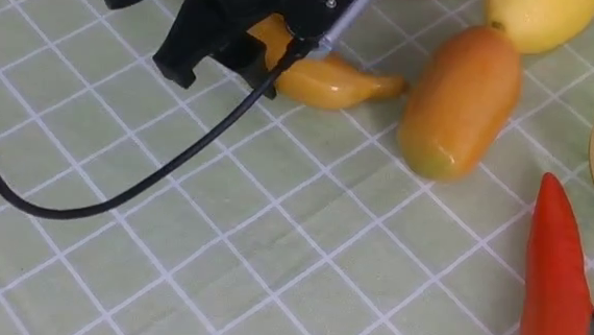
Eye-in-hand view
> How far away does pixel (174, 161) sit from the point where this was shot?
Roughly 57.1 cm
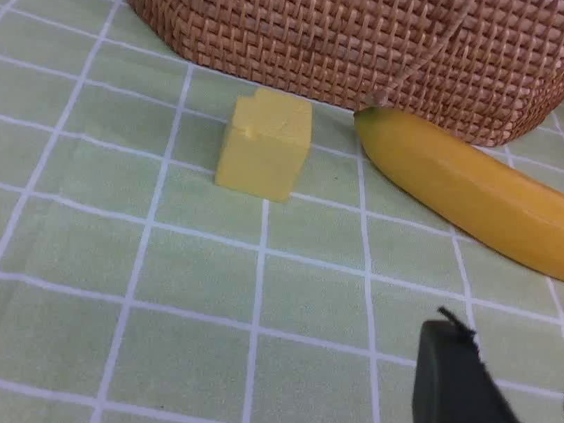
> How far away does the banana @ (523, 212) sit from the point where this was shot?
Roughly 28.4 cm
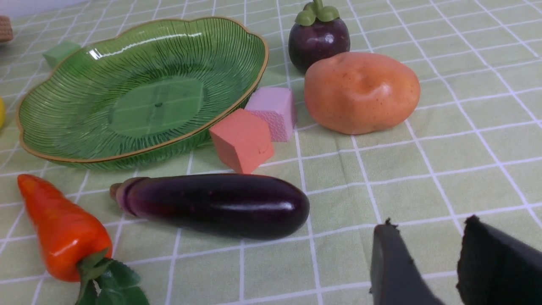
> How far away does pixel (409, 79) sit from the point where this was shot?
Roughly 29.9 cm
